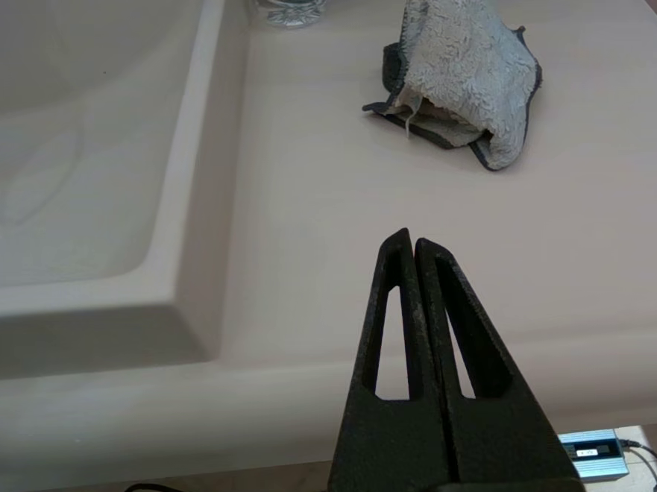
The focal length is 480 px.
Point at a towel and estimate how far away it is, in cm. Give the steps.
Pixel: (462, 74)
Edges: (396, 42), (529, 104)
Size in pixels = sqrt((529 - 396)**2 + (104 - 42)**2) = 147 px
Actual size ~ 9.5 cm
Depth = focal length * actual size / size in pixels = 480 * 9.5 / 147 = 31.0 cm
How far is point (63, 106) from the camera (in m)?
0.411
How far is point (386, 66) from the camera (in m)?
0.355
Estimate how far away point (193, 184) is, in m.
0.236
